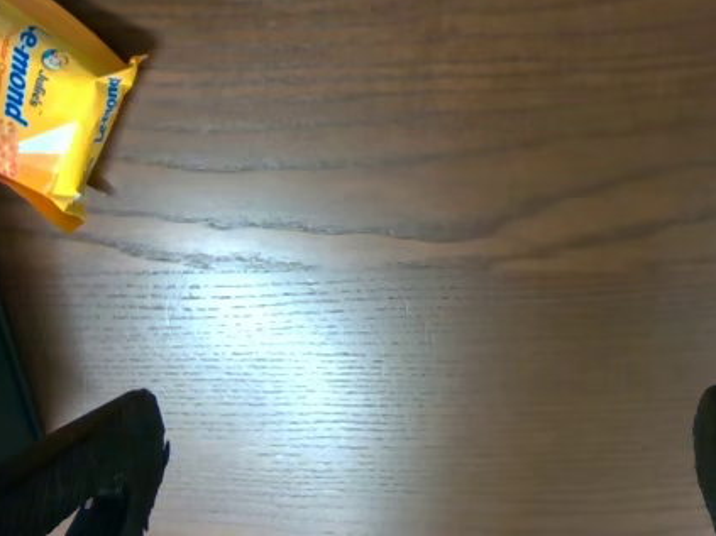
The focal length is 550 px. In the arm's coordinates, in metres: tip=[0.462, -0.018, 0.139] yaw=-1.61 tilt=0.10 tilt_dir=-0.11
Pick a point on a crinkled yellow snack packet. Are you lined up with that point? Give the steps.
Crinkled yellow snack packet: at (43, 80)
Going straight down, the gripper lands at: (419, 197)
Offset right in the picture ≈ -0.136 m
Offset up in the picture ≈ 0.050 m
Picture right, in the arm's axes = (cos(yaw), sin(yaw)) = (cos(-1.61), sin(-1.61)) = (-0.039, -0.999)
Picture up, in the arm's axes = (-sin(yaw), cos(yaw)) = (0.999, -0.039)
Move = offset right * picture right + offset up * picture up = -0.136 * (-0.039, -0.999) + 0.050 * (0.999, -0.039) = (0.055, 0.134) m
Goal = tip + move = (0.462, -0.018) + (0.055, 0.134) = (0.517, 0.116) m
Length of the move = sqrt(0.055^2 + 0.134^2) = 0.145 m
Lined up (within 0.02 m)? 0.145 >= 0.02, so no
